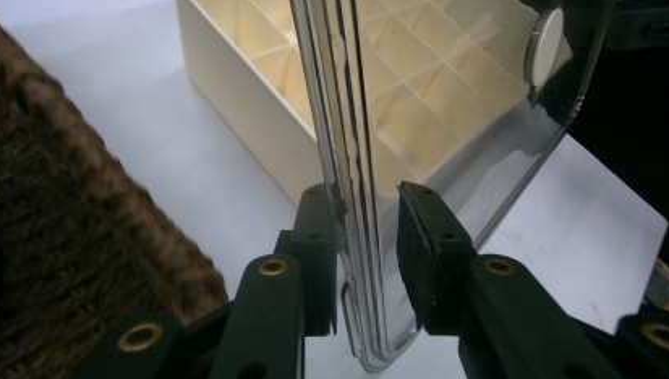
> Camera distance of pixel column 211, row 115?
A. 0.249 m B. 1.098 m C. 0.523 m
A
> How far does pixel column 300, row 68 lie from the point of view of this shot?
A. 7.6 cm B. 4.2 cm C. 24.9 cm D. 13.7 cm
C
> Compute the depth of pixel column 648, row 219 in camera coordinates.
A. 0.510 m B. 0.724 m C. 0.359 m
C
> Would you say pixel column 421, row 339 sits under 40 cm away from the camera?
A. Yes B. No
A
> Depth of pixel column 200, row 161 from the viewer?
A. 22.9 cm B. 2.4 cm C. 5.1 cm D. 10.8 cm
A
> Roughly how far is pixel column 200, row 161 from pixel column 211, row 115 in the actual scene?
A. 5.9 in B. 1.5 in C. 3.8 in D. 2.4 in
B
